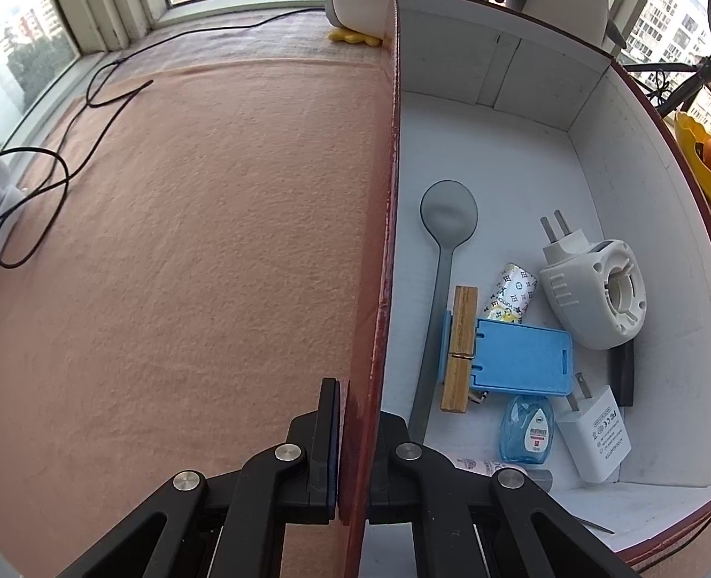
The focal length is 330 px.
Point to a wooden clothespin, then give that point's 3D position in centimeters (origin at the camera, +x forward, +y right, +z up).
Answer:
[461,348], at (14.4, 4.9, -2.7)

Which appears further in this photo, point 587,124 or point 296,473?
point 587,124

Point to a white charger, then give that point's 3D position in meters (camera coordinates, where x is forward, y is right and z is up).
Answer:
(594, 439), at (0.130, 0.131, -0.080)

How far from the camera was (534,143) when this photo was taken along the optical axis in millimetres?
237

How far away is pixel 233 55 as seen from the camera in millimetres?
278

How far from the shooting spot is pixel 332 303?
0.580 ft

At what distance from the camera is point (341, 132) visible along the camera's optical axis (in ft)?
0.74

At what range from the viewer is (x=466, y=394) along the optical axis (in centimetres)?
13.8

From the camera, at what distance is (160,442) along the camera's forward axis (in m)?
0.14

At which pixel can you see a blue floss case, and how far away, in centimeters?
(525, 429), 13.8 centimeters

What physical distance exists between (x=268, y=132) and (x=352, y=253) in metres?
0.12

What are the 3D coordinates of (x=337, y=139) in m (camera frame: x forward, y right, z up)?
(0.223, -0.013, 0.109)

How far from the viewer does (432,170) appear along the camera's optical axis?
213mm

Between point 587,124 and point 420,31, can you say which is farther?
point 587,124

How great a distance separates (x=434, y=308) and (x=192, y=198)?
0.17 m

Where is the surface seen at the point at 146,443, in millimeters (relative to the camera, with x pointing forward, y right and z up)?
(142, -116, -85)

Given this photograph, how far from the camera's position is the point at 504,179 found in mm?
215

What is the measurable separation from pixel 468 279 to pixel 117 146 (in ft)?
1.02

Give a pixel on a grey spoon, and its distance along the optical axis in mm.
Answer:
(447, 225), 189 mm

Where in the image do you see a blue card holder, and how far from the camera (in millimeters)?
(519, 359), 150 millimeters

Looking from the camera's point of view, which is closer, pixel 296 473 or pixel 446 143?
pixel 296 473

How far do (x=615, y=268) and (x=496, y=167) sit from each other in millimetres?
118
